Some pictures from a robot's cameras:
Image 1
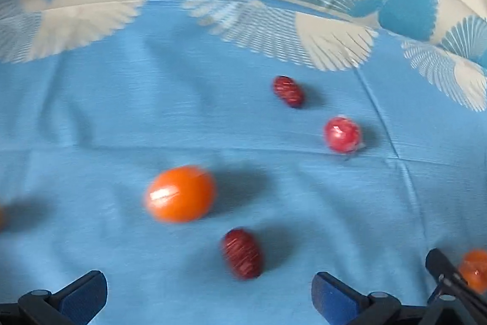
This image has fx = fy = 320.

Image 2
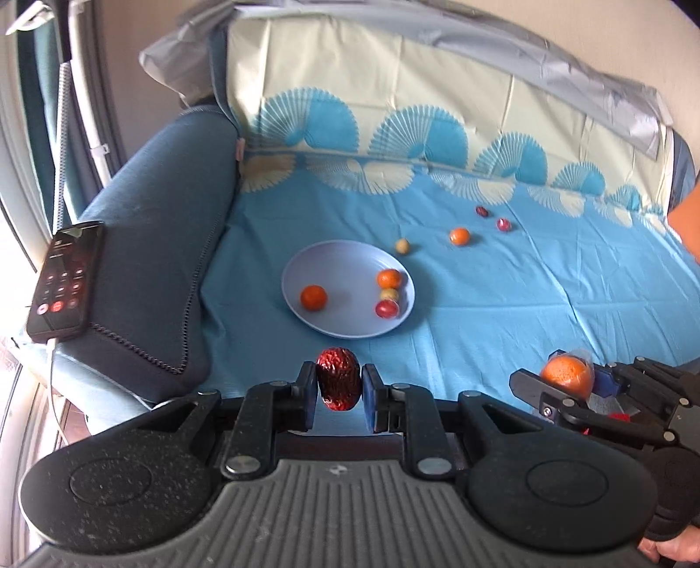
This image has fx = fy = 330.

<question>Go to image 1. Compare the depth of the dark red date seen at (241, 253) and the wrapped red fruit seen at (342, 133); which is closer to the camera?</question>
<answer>the dark red date</answer>
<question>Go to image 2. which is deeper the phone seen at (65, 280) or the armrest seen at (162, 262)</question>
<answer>the armrest</answer>
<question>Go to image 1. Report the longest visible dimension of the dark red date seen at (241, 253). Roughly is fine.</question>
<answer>~3 cm</answer>
